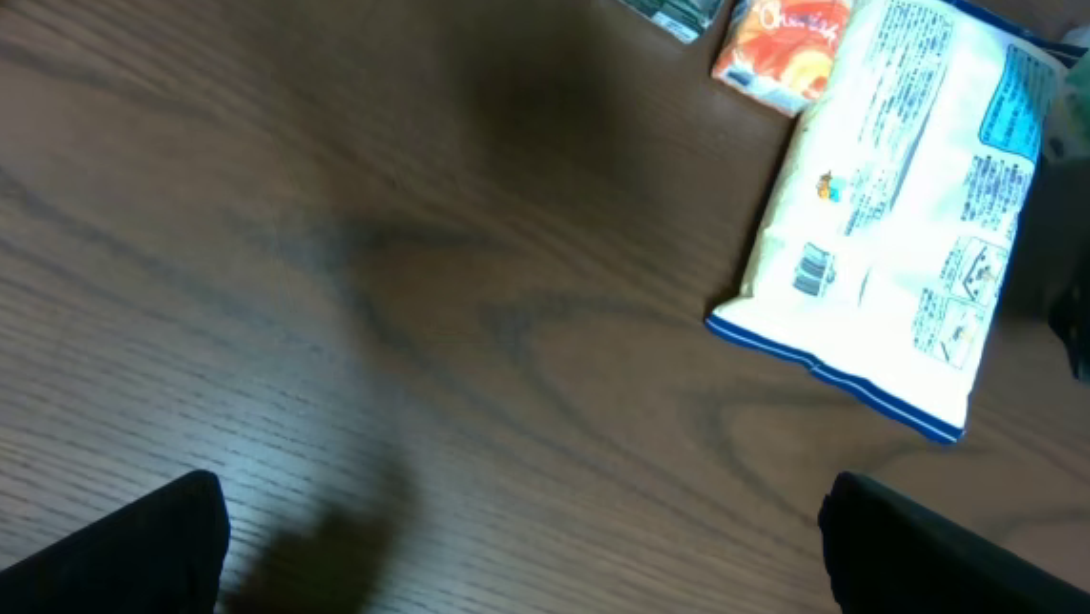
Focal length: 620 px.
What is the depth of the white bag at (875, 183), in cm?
30.0
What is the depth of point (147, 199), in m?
0.253
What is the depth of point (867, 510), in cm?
8.3
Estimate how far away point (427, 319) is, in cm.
27.9
